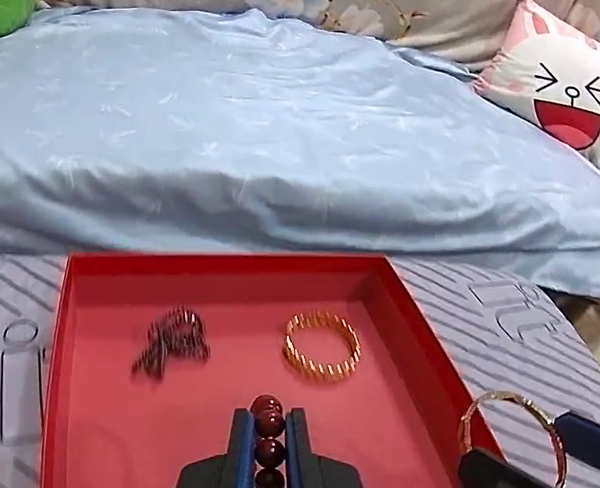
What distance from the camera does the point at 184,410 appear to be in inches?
10.90

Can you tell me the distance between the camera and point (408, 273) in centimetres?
44.9

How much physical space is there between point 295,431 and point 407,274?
1.172ft

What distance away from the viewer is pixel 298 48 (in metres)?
1.00

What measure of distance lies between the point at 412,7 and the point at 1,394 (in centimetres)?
127.0

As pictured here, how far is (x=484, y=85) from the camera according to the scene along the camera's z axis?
44.24 inches

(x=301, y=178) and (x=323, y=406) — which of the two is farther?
(x=301, y=178)

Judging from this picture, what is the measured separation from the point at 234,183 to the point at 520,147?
64.2cm

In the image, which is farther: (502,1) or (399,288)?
(502,1)

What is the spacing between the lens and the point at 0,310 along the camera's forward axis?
30.6 centimetres

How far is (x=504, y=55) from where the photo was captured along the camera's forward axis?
1.10 meters

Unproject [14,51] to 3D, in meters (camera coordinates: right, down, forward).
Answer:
(-0.513, -0.372, 0.722)

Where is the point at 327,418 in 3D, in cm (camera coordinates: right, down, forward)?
(1.9, 11.2, 29.5)

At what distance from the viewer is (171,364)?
0.30 m

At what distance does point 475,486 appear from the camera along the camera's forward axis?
14.5 centimetres

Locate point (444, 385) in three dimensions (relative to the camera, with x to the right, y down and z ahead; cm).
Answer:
(9.5, 9.0, 29.2)

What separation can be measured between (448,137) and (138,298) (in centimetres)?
59.1

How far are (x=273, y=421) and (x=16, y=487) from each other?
192 millimetres

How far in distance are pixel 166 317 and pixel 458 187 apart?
415 millimetres

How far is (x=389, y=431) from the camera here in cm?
29.5

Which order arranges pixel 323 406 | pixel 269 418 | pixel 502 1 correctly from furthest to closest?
1. pixel 502 1
2. pixel 323 406
3. pixel 269 418

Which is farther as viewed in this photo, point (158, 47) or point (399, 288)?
point (158, 47)

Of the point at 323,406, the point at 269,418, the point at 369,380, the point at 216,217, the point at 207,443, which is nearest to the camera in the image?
the point at 269,418
